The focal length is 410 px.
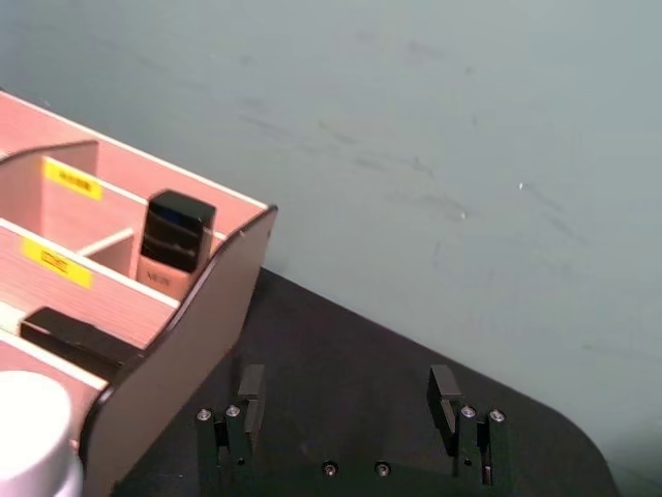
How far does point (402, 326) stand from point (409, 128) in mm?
231

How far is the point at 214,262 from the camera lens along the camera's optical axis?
0.796 ft

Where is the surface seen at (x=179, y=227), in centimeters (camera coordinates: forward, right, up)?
(25.2, -9.2, 1.3)

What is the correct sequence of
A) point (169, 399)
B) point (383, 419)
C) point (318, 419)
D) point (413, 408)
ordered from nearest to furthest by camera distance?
1. point (169, 399)
2. point (318, 419)
3. point (383, 419)
4. point (413, 408)

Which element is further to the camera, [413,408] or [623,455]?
[623,455]

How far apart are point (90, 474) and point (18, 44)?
57.6 centimetres

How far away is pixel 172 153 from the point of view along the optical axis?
511 mm

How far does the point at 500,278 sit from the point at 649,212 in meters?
0.14

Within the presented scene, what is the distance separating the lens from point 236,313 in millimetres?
337

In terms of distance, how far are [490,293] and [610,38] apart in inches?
10.11

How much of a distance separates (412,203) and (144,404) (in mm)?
318

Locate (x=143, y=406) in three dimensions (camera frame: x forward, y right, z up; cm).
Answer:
(22.6, -10.4, -8.8)

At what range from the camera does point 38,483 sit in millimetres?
112

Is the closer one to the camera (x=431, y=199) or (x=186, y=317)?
(x=186, y=317)

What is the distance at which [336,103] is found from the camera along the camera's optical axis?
1.404 feet

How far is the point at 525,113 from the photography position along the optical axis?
377 mm

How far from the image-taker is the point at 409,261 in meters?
0.46

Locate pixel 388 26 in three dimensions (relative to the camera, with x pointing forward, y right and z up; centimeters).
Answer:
(38.7, 5.8, 21.3)

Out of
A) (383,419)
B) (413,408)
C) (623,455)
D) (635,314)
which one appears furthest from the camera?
(623,455)

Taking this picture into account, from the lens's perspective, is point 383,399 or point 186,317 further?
point 383,399

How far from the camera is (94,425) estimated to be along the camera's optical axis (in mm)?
181

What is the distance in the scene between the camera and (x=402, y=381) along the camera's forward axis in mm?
400

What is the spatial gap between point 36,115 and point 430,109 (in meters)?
0.36
